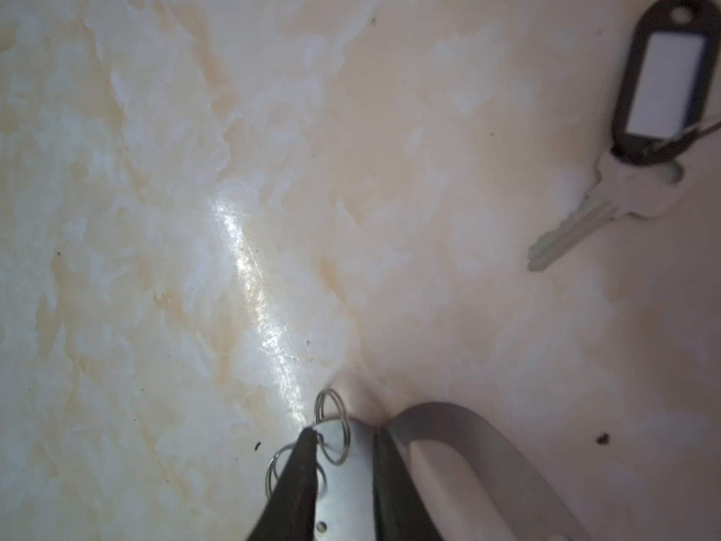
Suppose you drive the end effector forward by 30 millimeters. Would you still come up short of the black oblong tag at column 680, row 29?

yes

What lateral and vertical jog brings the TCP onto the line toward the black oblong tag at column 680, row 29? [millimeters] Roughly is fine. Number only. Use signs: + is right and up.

103, 108

